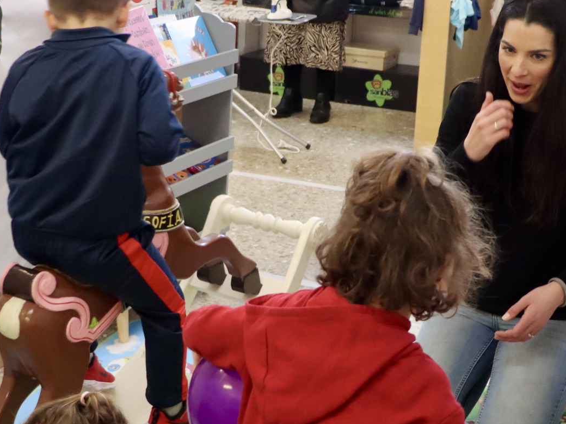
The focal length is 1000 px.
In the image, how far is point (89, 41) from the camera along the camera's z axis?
218 cm

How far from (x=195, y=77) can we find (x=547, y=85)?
5.25ft

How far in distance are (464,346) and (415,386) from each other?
4.21 feet

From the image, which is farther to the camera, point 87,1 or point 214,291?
point 214,291

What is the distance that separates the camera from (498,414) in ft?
8.16

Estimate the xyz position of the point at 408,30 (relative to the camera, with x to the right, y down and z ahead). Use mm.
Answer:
(811, -1174, 6576)

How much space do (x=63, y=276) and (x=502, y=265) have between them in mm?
1067

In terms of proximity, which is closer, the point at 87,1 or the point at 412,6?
the point at 87,1

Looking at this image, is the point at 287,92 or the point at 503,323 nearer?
the point at 503,323

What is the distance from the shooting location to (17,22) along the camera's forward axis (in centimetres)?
294

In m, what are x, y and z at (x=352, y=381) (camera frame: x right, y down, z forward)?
(0.09, 0.22, 1.30)

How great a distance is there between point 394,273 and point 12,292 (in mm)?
1144

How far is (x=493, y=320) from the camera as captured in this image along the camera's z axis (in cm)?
256

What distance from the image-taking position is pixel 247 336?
1392 mm

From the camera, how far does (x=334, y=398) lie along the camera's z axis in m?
1.31

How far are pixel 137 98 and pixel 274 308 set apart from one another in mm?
909

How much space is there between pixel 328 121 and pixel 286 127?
0.30 metres

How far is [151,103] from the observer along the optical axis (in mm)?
2157

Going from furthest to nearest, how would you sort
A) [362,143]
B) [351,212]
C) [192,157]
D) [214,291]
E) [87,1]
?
[362,143], [192,157], [214,291], [87,1], [351,212]

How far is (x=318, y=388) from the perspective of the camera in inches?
51.9

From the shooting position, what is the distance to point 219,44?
146 inches

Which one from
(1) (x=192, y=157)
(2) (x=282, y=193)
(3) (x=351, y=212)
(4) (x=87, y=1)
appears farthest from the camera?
(2) (x=282, y=193)

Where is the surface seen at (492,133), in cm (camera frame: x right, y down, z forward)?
(45, -17, 216)
